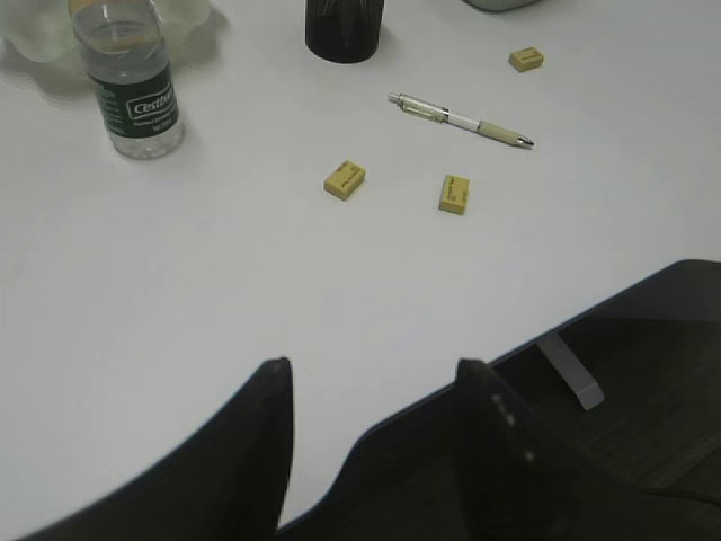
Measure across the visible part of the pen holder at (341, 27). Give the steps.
Actual size ≈ 7.4 cm
Opposite edges: (305, 31), (379, 31)
Size in pixels = 379 − 305 = 74 px
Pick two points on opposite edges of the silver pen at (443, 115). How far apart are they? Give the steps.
Actual size ≈ 14.4 cm
Opposite edges: (389, 97), (533, 145)
Size in pixels = √((533 − 389)² + (145 − 97)²) = 152 px
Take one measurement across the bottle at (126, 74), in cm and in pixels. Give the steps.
Actual size ≈ 5.2 cm
Opposite edges: (95, 83), (168, 63)
Size in pixels = √((168 − 95)² + (83 − 63)²) = 76 px
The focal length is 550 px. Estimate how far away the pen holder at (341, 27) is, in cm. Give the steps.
Depth = focal length × actual size ÷ size in pixels = 550 × 7.4 ÷ 74 = 55.0 cm
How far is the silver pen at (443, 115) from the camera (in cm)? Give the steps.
Depth = focal length × actual size ÷ size in pixels = 550 × 14.4 ÷ 152 = 52.1 cm
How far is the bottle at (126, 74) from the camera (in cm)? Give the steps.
Depth = focal length × actual size ÷ size in pixels = 550 × 5.2 ÷ 76 = 37.6 cm
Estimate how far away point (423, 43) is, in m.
0.608
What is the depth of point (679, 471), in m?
1.055
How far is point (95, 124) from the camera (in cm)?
47.4
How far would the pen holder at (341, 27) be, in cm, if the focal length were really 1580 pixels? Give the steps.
Depth = focal length × actual size ÷ size in pixels = 1580 × 7.4 ÷ 74 = 158.0 cm
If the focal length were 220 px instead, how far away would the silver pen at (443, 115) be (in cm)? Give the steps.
Depth = focal length × actual size ÷ size in pixels = 220 × 14.4 ÷ 152 = 20.8 cm
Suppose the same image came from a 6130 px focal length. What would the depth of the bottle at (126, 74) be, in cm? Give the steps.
Depth = focal length × actual size ÷ size in pixels = 6130 × 5.2 ÷ 76 = 419.4 cm
